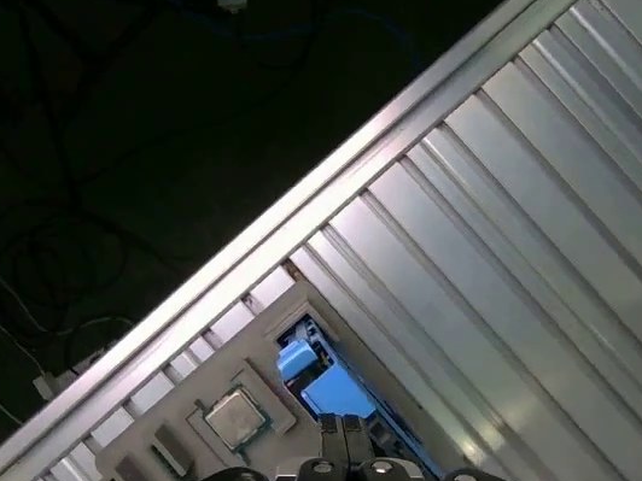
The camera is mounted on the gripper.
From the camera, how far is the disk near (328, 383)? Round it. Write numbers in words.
twenty centimetres

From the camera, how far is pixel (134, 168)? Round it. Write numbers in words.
one hundred nineteen centimetres

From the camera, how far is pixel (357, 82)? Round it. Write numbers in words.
one hundred twenty-three centimetres

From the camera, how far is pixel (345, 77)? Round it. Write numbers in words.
one hundred twenty-three centimetres

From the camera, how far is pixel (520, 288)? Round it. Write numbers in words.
thirty-seven centimetres

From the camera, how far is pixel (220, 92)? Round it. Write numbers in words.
one hundred twenty-one centimetres

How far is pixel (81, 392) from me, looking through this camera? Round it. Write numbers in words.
thirty-five centimetres

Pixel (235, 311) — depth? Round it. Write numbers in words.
thirty-six centimetres

